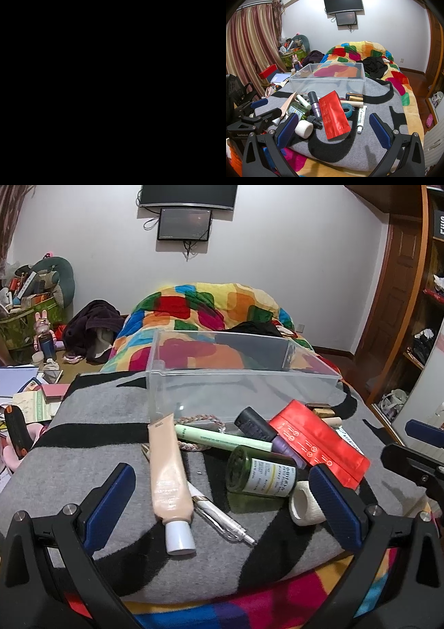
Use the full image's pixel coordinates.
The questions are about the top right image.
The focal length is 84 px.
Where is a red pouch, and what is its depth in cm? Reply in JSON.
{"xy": [333, 116], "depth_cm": 18.6}
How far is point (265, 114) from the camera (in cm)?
10.5
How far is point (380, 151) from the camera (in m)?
0.116
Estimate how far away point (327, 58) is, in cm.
86.8
